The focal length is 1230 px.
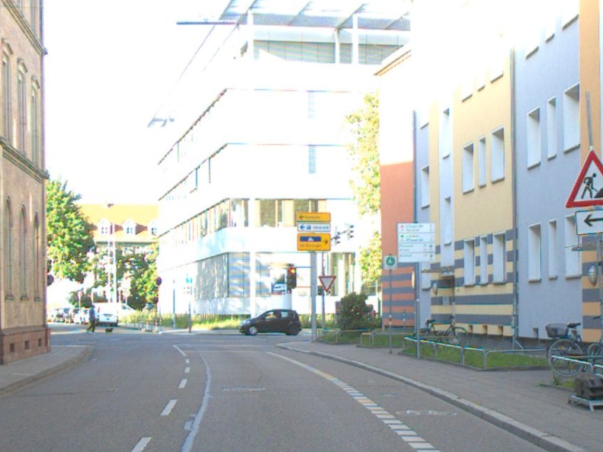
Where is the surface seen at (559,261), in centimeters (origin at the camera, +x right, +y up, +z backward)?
(614, -81, -2923)

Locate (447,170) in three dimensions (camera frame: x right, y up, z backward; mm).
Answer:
(4862, 1752, -41103)

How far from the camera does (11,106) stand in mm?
36898

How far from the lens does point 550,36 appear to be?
99.1 ft

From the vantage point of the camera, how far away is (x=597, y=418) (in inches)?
605

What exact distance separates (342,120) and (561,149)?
164 feet

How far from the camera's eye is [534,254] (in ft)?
105

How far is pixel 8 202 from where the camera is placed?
36096mm

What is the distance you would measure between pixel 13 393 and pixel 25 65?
704 inches

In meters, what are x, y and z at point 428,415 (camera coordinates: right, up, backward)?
(1.78, -2.54, -17.19)

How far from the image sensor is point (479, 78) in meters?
37.1

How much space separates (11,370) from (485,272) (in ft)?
46.9

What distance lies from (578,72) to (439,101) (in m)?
14.4

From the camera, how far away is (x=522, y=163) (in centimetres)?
3275

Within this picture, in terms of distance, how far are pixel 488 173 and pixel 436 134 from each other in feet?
21.2

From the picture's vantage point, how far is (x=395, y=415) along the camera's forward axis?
1692cm

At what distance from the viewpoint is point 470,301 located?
3810 centimetres

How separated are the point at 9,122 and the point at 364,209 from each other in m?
44.3
